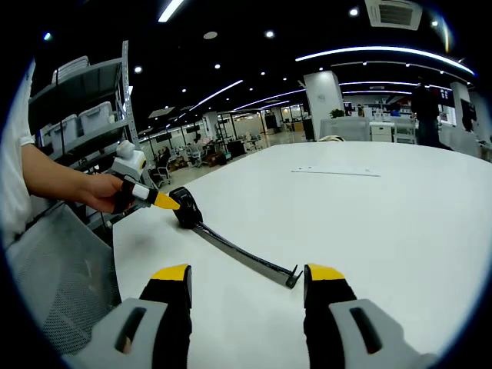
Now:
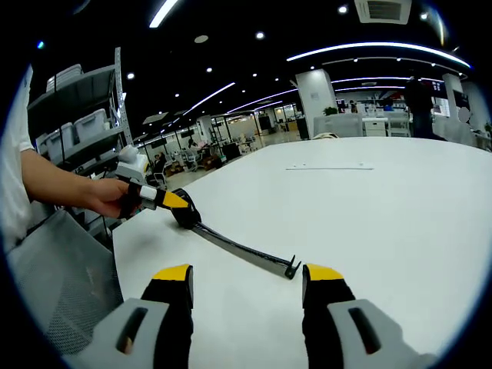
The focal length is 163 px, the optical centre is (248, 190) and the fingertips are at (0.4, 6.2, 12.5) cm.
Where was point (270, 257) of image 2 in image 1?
[272, 266]
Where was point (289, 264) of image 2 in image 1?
[291, 273]
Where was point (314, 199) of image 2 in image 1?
[319, 205]
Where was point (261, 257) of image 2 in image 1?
[263, 264]
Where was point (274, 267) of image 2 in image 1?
[276, 275]
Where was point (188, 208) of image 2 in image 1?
[190, 208]
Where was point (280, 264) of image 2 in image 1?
[282, 273]
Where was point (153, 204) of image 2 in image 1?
[146, 202]
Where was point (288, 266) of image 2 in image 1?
[290, 275]
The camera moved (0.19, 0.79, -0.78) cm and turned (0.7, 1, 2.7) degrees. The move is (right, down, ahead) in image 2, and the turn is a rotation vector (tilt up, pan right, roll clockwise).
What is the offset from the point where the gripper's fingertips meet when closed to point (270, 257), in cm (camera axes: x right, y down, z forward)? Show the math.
Same point in image 1: (272, 266)
Lens distortion: small
With the camera's turn undone = (272, 266) rotated by (-0.7, -1, -2.7) degrees = (273, 267)
Parallax in y = 267 − 257 = 10 px
Pixels from centre = 267 − 190 = 77 px
Depth = (focal length × move down − pixels from centre × move ahead) ÷ parallax = (163 × 0.79 − 77 × (-0.78)) ÷ 10 = (128.77 − (-60.06)) ÷ 10 = 188.83 ÷ 10 = 18.9 cm
Right of the camera ≈ 2.8 cm
Down from the camera ≈ 8.4 cm
Offset = (right, down, depth) − fingertips = (2.8, 8.4, 18.9) − (0.4, 6.2, 12.5) = (2.4, 2.2, 6.4) cm
Is that point where the fingertips would close? no
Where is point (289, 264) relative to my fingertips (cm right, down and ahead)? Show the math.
Same point in image 1: (291, 273)
Lens distortion: too large to triangulate
Estimated depth ≈ 16.4 cm
Right of the camera ≈ 4.6 cm
Down from the camera ≈ 8.2 cm
Offset = (right, down, depth) − fingertips = (4.6, 8.2, 16.4) − (0.4, 6.2, 12.5) = (4.2, 2.0, 3.9) cm
Is that point where the fingertips would close? no
